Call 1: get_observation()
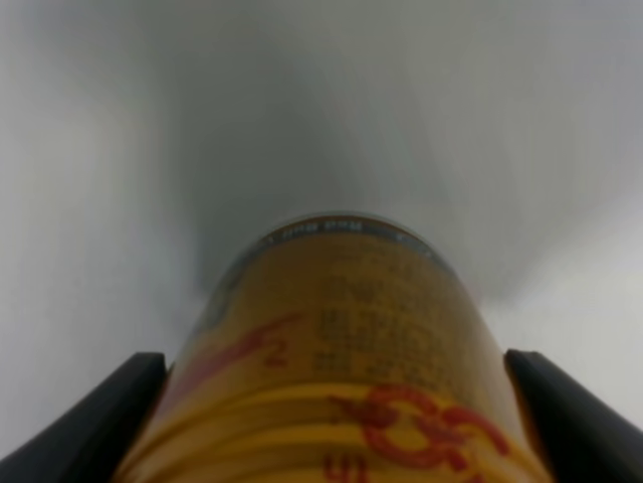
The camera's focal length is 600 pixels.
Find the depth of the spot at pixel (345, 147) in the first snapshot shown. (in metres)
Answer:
~0.129 metres
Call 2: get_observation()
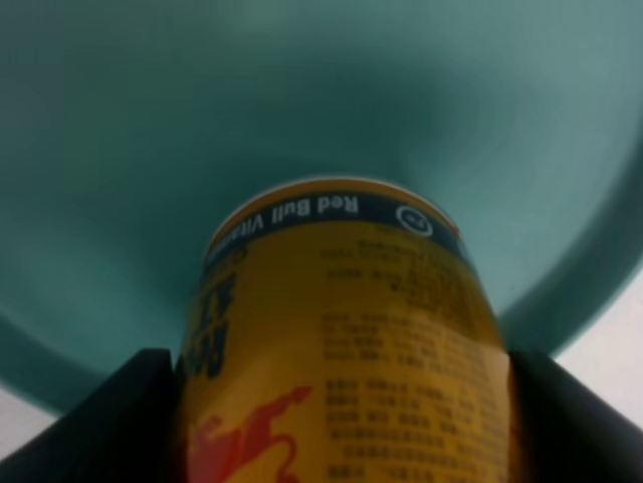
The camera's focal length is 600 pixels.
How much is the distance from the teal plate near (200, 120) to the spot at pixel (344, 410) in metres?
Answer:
~0.094 metres
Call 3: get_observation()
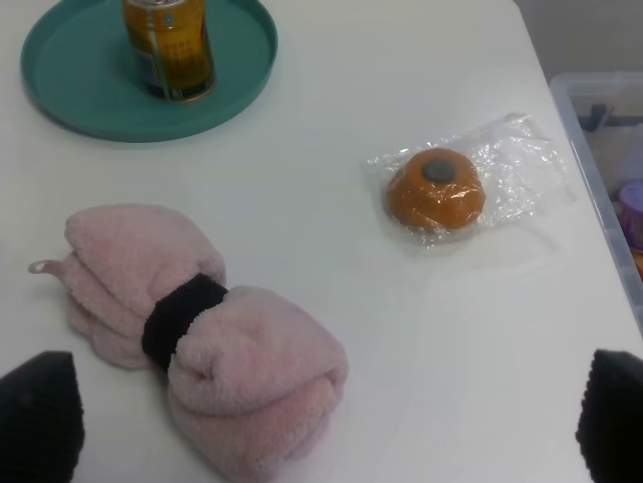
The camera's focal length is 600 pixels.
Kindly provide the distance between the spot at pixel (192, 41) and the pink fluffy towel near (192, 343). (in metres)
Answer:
~0.275 metres
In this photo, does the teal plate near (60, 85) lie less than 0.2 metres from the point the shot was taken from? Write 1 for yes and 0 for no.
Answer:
0
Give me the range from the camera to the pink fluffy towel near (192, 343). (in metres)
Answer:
~0.308 metres
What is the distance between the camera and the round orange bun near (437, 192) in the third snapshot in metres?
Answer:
~0.424 metres
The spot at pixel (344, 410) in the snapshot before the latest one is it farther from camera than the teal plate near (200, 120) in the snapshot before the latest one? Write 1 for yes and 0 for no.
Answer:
0
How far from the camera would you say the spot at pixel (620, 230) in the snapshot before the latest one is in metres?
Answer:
~0.151 metres
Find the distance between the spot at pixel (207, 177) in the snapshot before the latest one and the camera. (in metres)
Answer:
~0.155 metres
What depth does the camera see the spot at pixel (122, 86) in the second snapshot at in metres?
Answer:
~0.148 metres
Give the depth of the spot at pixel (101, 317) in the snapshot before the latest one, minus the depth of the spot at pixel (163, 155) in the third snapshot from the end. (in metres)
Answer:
0.032 metres
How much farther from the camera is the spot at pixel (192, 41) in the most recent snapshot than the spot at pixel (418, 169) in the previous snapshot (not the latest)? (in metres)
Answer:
0.328 metres
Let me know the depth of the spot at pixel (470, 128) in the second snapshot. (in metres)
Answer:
~0.151 metres
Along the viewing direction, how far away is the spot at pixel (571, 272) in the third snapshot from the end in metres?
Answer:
~0.136 metres
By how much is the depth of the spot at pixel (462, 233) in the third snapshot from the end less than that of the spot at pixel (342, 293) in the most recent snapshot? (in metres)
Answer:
0.281 metres
